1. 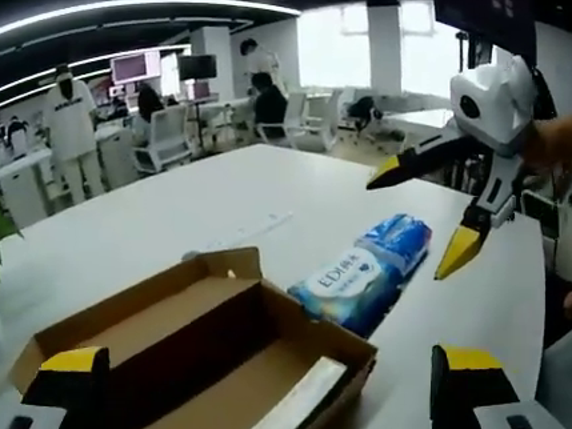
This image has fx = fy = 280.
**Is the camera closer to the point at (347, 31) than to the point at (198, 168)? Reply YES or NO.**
NO

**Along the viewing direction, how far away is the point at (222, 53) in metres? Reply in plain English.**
Somewhere near 5.92 m.

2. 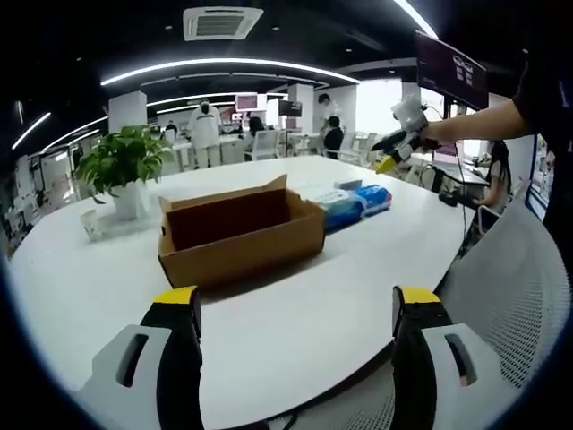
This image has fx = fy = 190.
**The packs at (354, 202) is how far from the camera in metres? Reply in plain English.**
Roughly 0.47 m.

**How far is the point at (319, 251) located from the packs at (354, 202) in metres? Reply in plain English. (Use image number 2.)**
Somewhere around 0.17 m.

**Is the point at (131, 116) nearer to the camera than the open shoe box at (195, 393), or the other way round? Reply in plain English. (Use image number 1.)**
The open shoe box at (195, 393), by the look of it.

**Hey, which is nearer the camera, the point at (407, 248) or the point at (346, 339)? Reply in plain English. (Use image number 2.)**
That would be the point at (346, 339).

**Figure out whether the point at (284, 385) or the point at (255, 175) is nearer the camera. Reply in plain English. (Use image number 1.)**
It looks like the point at (284, 385) is nearer.

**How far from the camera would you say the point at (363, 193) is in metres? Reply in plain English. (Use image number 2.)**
The depth is 0.52 m.

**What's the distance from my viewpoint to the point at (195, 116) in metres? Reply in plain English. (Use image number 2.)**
Roughly 2.30 m.

